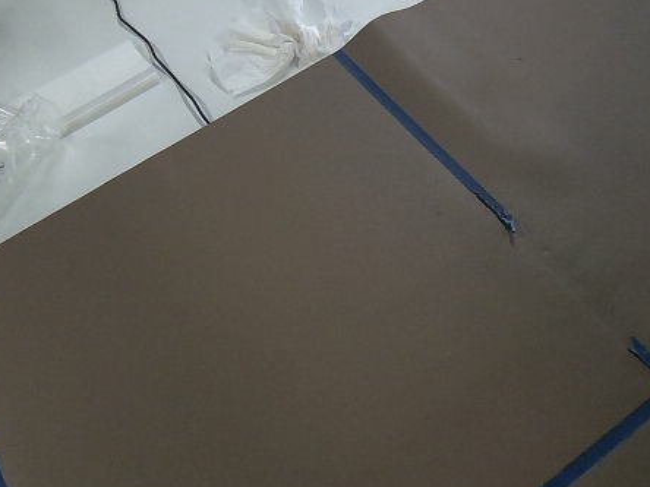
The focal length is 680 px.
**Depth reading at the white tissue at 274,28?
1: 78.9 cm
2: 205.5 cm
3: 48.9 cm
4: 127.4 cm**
1

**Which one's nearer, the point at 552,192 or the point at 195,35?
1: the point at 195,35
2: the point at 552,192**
2

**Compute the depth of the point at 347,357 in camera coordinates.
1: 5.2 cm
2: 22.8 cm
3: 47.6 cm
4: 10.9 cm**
3

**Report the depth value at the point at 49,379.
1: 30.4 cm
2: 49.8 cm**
2

